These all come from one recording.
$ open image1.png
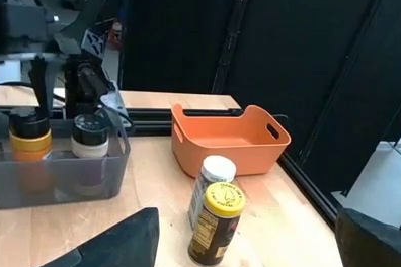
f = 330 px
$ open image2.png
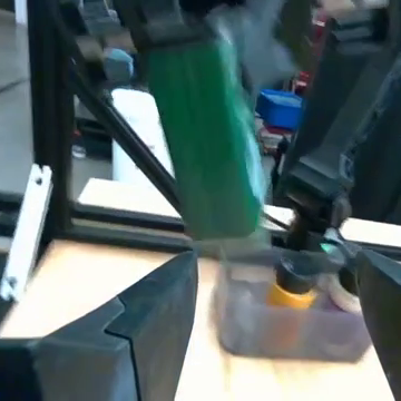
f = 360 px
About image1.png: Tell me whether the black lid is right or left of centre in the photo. left
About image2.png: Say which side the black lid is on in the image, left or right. right
